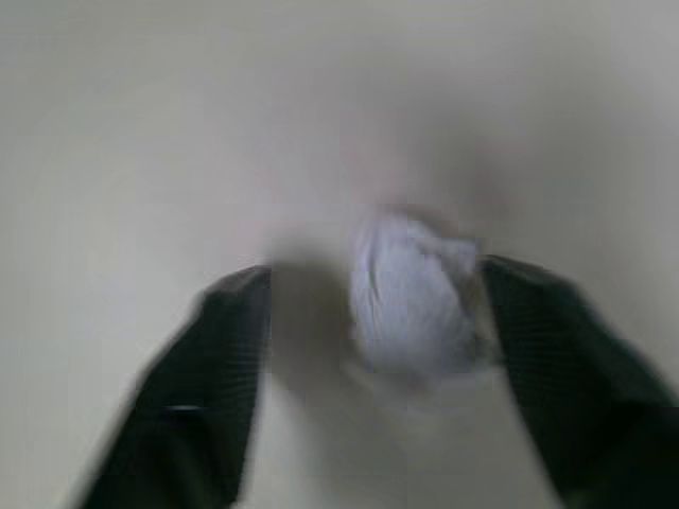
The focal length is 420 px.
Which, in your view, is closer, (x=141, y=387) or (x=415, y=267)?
(x=141, y=387)

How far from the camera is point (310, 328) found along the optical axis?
0.106 m

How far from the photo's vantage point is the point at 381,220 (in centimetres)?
11.2

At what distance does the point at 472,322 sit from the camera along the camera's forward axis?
0.304ft

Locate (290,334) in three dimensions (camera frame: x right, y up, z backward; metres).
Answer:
(-0.011, -0.021, -0.107)

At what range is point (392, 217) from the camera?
11.2 centimetres

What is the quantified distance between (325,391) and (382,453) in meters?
0.020

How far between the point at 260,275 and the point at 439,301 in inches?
1.70

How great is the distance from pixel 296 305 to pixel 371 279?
2.2 cm

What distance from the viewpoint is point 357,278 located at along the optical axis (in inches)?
4.16

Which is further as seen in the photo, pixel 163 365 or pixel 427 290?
pixel 427 290

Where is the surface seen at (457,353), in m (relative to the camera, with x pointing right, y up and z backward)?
(0.027, -0.022, -0.091)

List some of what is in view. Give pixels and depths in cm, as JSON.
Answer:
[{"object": "small crumpled white scrap", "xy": [413, 294], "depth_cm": 9.4}]

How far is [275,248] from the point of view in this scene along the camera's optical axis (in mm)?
113

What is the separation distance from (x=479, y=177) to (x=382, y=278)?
4.4 centimetres

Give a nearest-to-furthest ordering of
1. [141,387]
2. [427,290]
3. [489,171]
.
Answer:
[141,387] < [427,290] < [489,171]

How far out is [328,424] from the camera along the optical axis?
0.334ft

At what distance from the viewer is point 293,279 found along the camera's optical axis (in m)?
0.110
